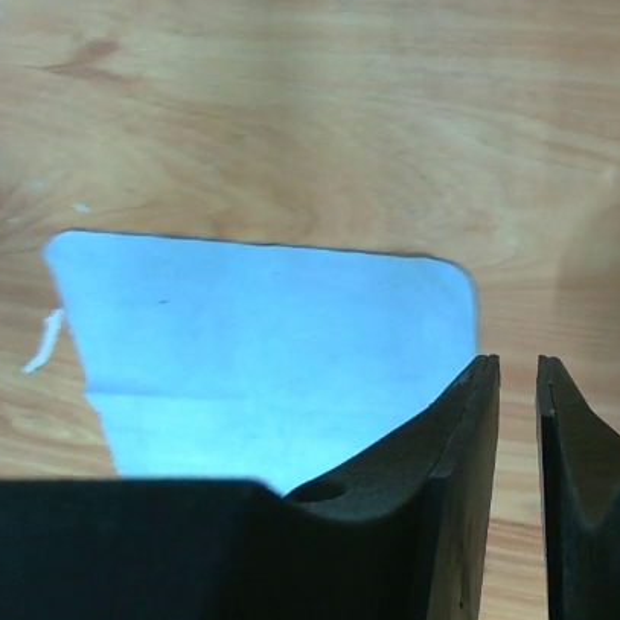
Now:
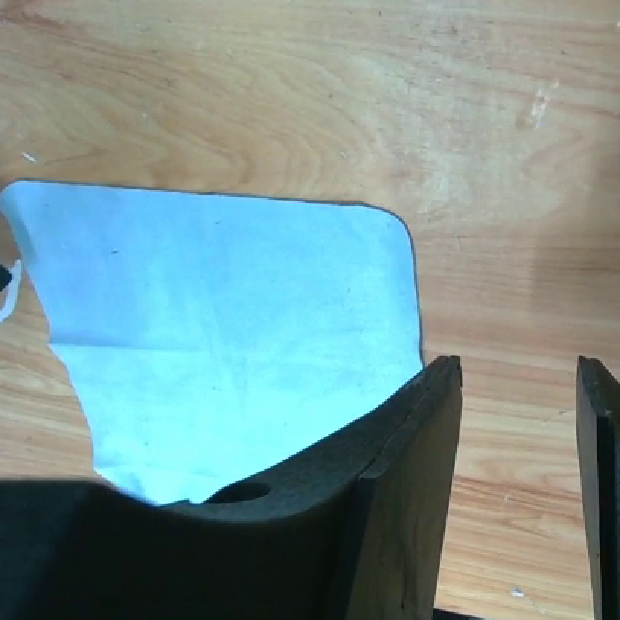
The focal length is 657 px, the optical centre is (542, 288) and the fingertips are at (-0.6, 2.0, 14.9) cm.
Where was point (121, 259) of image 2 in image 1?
[169, 309]
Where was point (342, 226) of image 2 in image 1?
[405, 277]
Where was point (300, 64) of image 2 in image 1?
[374, 122]
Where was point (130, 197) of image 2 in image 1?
[185, 247]
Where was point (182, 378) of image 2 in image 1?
[222, 426]
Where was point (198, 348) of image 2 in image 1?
[244, 396]
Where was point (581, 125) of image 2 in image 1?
out of view
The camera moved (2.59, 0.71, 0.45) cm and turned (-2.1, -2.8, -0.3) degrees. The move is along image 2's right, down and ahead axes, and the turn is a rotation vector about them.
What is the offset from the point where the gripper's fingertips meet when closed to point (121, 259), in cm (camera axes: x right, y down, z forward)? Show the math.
Match in image 1: (169, 309)
Lens distortion: small
With the camera's turn undone = (169, 309) rotated by (2.1, 2.8, 0.3) degrees = (210, 283)
Disparity in x = 210 - 121 = 89 px
Pixels from centre = 210 - 542 = -332 px
Depth = (focal length × move right - pixels from centre × move ahead) / disparity = (657 × 2.59 - (-332) × 0.45) / 89 = (1701.63 - (-149.4)) / 89 = 1851.03 / 89 = 20.8 cm
Right of the camera ≈ -13.5 cm
Down from the camera ≈ -0.9 cm
From the fingertips = (right, down, depth) - fingertips = (-13.5, -0.9, 20.8) - (-0.6, 2.0, 14.9) = (-12.9, -2.9, 5.9) cm
Between the fingers? no
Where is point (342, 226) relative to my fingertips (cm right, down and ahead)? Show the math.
Match in image 1: (405, 277)
Lens distortion: small
With the camera's turn undone = (405, 277) rotated by (2.1, 2.8, 0.3) degrees = (438, 252)
Disparity in x = 438 - 342 = 96 px
Pixels from centre = 438 - 542 = -104 px
Depth = (focal length × move right - pixels from centre × move ahead) / disparity = (657 × 2.59 - (-104) × 0.45) / 96 = (1701.63 - (-46.8)) / 96 = 1748.43 / 96 = 18.2 cm
Right of the camera = (x - centre x) × depth / focal length = (342 - 542) × 18.2 / 657 = -5.5 cm
Down from the camera = (y - centre y) × depth / focal length = (226 - 288) × 18.2 / 657 = -1.7 cm
From the fingertips = (right, down, depth) - fingertips = (-5.5, -1.7, 18.2) - (-0.6, 2.0, 14.9) = (-4.9, -3.7, 3.3) cm
Between the fingers? no
